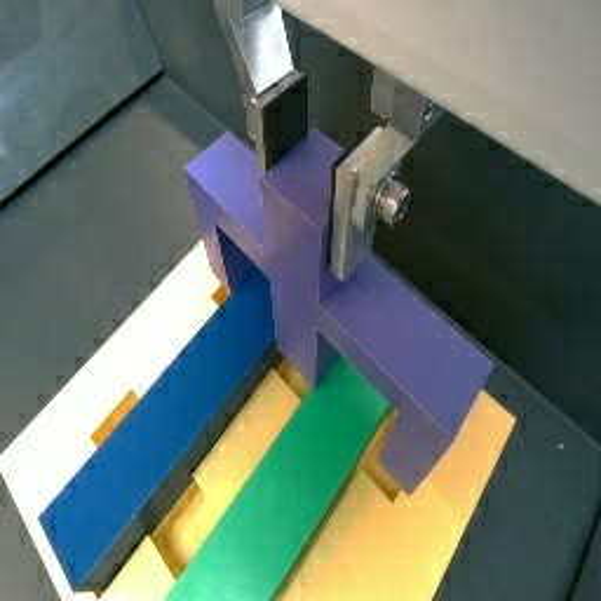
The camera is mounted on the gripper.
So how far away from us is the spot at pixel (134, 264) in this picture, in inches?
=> 13.7 inches
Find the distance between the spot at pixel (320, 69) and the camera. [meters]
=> 0.274 meters
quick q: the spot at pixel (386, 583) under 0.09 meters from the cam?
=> nope
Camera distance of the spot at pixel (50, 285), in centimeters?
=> 34.3 centimeters
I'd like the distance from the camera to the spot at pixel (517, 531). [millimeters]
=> 247 millimeters
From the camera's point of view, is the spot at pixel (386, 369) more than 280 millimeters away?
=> nope
